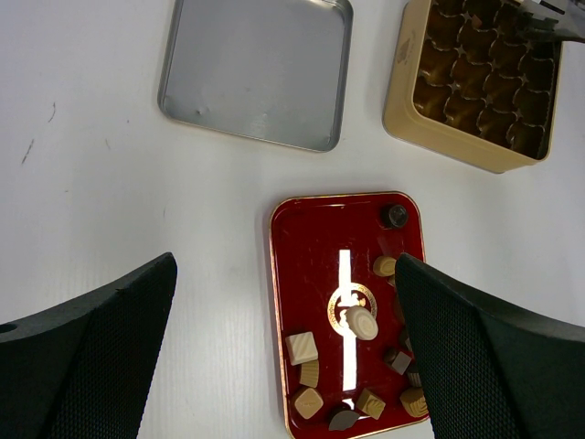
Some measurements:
The straight-line distance between the gripper tips and the tan cube seen at column 370, row 404 is 10.7 inches.
Projected onto the approach axis, the distance from the fingertips to the red tray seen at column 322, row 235 comes to 5.7 inches.
Relative to the jaws, the side-to-side position of the red tray is 1.4 inches right.
